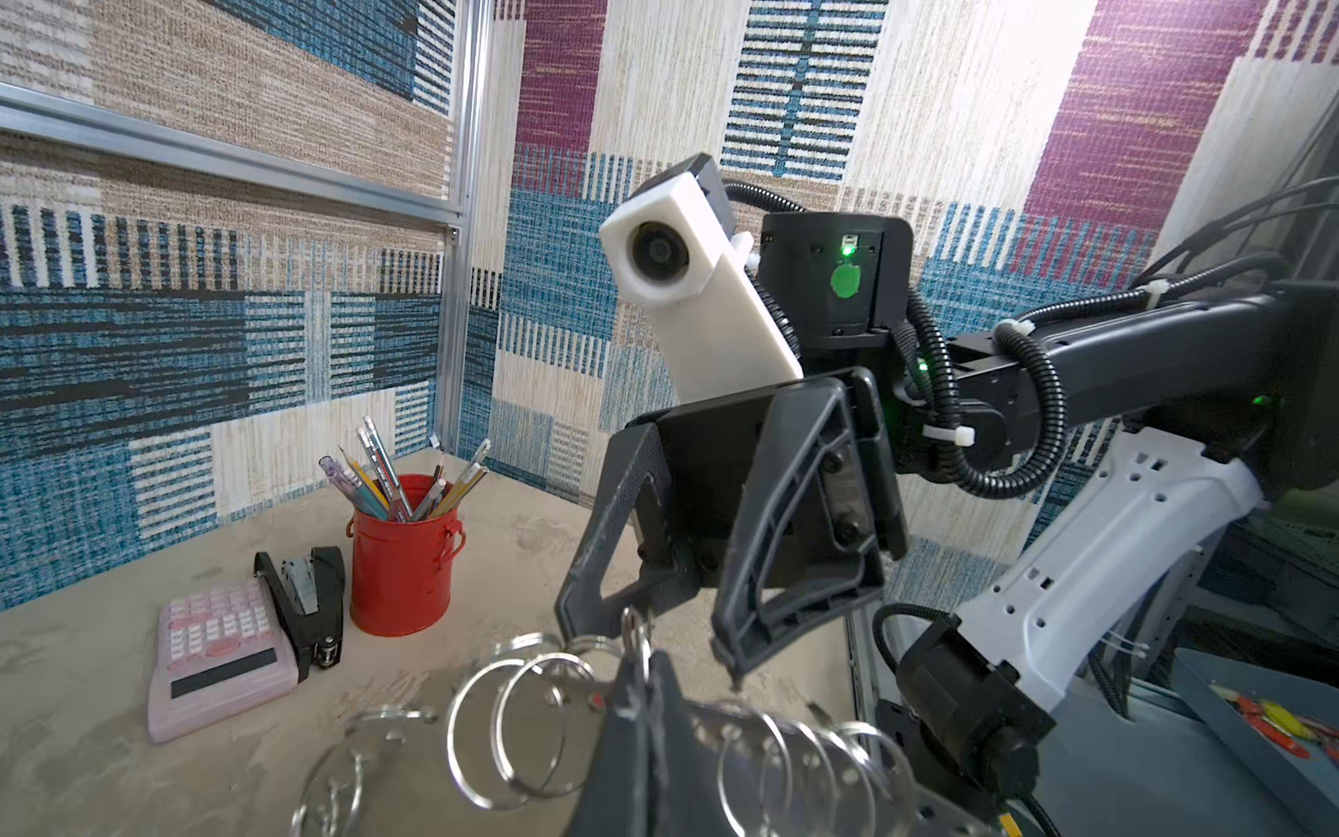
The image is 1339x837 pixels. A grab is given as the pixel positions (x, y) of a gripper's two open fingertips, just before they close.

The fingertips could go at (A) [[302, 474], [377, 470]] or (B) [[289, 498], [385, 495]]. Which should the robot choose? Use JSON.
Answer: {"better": "B", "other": "misses"}

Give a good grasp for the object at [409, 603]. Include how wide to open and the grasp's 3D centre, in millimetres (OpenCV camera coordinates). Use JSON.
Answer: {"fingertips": [[402, 499], [496, 492]], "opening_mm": 81, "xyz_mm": [-177, 79, 435]}

